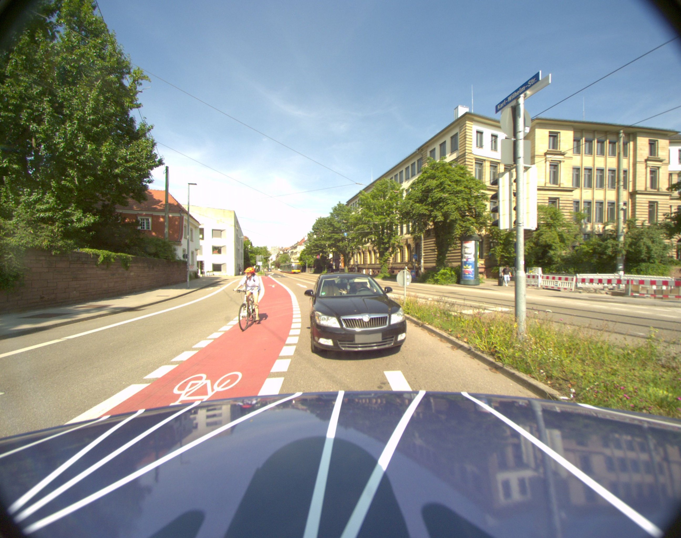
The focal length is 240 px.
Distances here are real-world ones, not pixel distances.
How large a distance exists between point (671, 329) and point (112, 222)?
29989 mm

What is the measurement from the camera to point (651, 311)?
9.44m

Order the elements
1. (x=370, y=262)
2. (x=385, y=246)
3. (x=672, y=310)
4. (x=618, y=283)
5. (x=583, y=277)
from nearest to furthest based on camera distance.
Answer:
1. (x=672, y=310)
2. (x=618, y=283)
3. (x=583, y=277)
4. (x=385, y=246)
5. (x=370, y=262)

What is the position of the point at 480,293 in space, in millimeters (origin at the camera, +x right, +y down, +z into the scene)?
(9262, 1440, 15941)

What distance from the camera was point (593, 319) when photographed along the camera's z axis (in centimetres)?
756

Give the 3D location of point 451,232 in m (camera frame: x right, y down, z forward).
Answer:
(10.21, -3.65, 22.18)

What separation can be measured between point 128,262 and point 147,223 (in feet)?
49.2

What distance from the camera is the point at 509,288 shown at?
19.1 meters

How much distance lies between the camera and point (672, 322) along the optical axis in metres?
7.30

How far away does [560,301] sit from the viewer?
39.3 ft

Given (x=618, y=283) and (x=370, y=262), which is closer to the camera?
(x=618, y=283)

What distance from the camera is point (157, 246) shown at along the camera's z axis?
816 inches

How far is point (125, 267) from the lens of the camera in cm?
1441

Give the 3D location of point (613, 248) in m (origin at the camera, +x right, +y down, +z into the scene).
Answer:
(20.48, -1.77, 18.03)

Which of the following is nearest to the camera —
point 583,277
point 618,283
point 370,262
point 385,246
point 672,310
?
point 672,310

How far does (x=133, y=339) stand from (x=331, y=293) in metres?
5.21

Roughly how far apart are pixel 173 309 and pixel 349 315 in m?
10.5

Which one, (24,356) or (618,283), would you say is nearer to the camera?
(24,356)

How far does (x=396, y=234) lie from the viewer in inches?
1534

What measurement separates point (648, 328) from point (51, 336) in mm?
16535

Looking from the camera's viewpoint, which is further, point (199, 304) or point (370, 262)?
point (370, 262)

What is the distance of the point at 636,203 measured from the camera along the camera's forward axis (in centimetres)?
3129

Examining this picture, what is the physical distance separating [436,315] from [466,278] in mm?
17574
